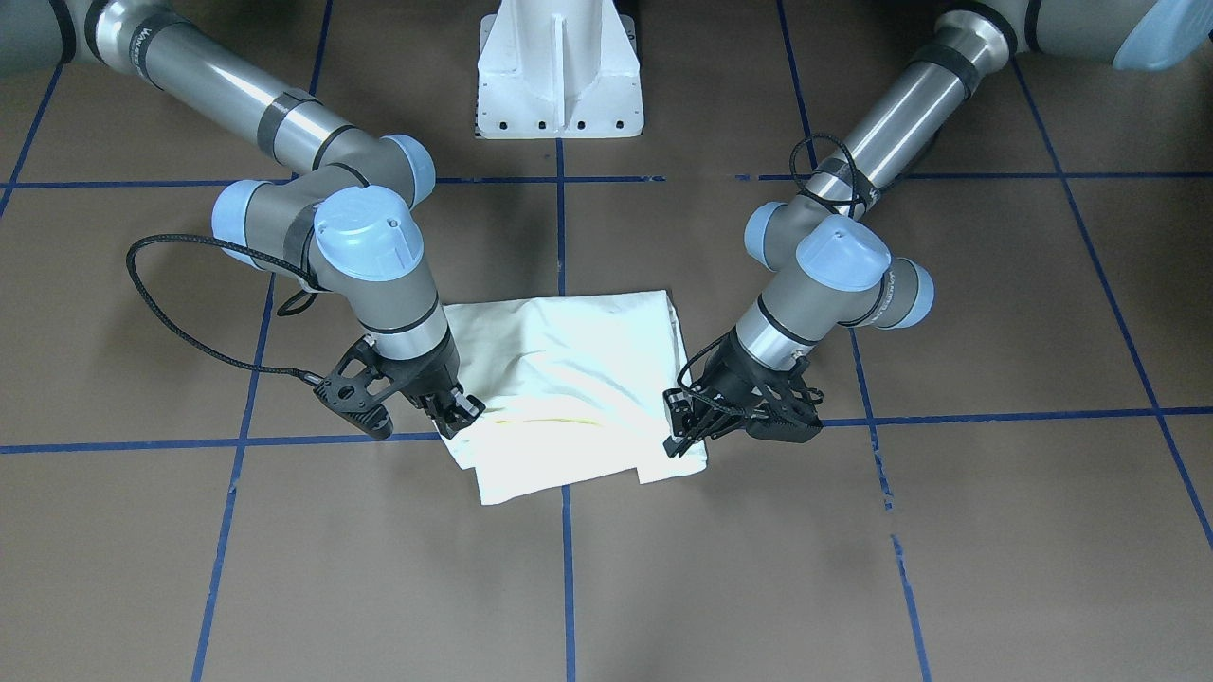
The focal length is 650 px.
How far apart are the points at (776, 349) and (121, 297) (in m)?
0.86
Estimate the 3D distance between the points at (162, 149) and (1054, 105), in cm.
144.0
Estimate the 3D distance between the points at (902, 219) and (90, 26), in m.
1.04
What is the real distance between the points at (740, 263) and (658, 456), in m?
0.33
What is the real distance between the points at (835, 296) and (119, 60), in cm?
77.0
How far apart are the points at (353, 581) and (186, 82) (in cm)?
56.1
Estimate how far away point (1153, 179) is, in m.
1.06
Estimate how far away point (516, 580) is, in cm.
75.5
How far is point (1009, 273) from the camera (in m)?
0.96
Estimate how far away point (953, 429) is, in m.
0.85
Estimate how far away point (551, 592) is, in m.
0.75
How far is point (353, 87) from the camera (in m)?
1.06
